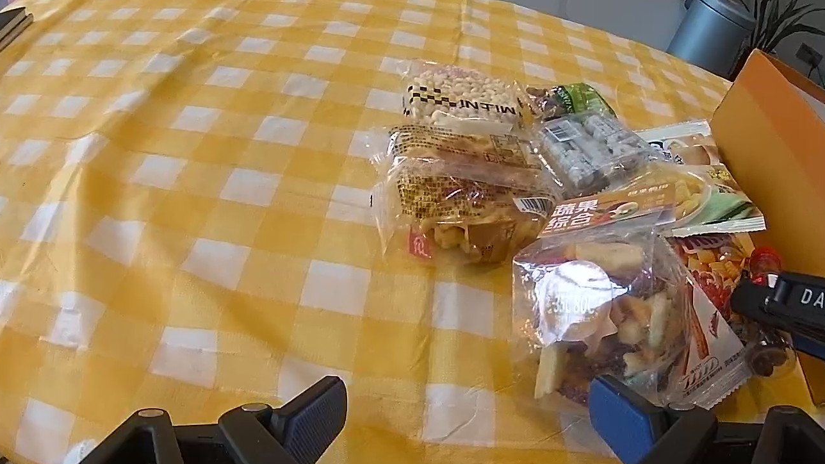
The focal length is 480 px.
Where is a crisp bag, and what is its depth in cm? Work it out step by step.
Location: (465, 195)
Edge pixels: (375, 187), (554, 201)
Apparent size = √((554 − 375)² + (201 − 187)²) = 180 px
Real size ≈ 9.5 cm
Distance = focal length × real size / apparent size = 480 × 9.5 / 180 = 25.3 cm
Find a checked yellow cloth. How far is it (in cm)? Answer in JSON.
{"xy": [167, 236], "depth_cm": 20.9}
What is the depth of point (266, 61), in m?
0.325
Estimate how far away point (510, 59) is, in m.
0.415
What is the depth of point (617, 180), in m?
0.270
